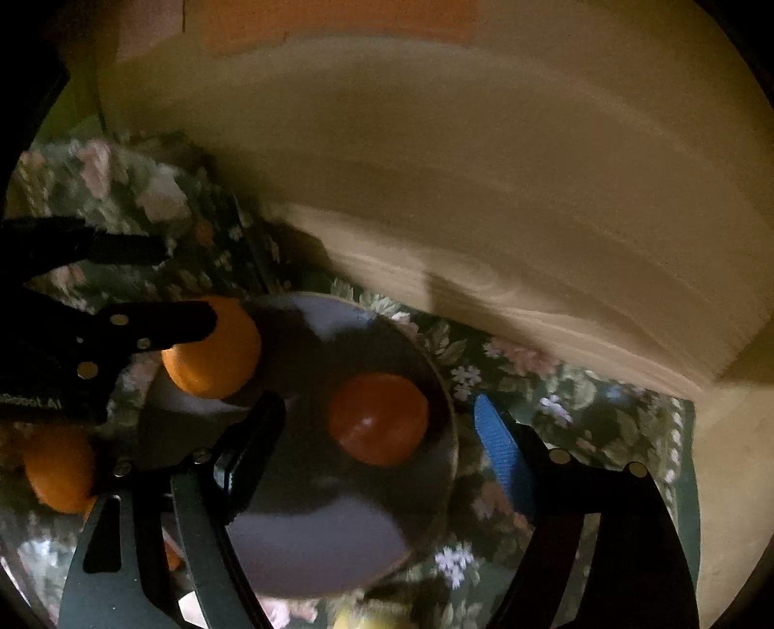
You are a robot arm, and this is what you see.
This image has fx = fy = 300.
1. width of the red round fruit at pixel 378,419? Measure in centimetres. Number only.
5.1
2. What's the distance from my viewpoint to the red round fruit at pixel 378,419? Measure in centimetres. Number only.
13.5
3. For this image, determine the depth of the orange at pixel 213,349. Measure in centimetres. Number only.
14.5
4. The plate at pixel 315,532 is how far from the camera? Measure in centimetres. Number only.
12.8
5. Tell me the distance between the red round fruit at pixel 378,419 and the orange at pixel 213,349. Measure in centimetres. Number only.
9.5
